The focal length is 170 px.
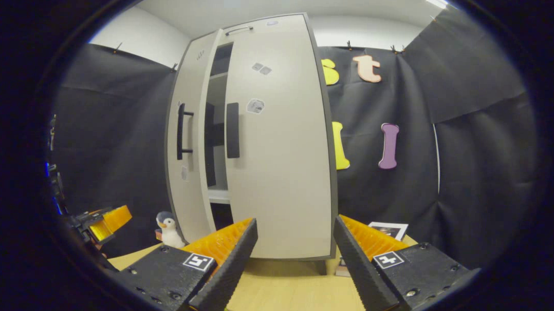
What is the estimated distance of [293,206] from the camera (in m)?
0.37

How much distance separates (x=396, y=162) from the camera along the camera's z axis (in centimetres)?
74.6

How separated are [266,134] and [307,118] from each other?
0.10 m

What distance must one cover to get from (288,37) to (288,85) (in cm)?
22.6

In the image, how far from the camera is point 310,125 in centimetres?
37.2

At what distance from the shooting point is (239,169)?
38.9 centimetres

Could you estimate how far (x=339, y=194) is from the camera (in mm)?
838

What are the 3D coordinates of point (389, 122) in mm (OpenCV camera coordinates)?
(624, -210, 744)

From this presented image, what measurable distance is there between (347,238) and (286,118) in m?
0.33

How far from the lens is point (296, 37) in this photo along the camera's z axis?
389 millimetres

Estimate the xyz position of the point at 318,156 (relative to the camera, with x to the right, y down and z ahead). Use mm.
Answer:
(95, 3, 370)

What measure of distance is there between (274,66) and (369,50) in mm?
956

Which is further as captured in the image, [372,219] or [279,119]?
[372,219]

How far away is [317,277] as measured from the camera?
1.285 ft

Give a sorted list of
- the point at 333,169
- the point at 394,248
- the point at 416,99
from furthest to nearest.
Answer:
the point at 416,99 → the point at 333,169 → the point at 394,248

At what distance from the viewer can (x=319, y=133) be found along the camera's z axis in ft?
1.21

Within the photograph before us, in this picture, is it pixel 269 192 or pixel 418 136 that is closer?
pixel 269 192

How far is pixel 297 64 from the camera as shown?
1.250 feet

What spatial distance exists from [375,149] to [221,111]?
2.761ft

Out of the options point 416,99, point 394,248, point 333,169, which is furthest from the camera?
point 416,99

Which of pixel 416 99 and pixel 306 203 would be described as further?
pixel 416 99

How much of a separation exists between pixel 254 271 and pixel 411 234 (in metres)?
1.00

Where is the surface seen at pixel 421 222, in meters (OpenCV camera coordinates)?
(0.905, 0.494, 0.652)
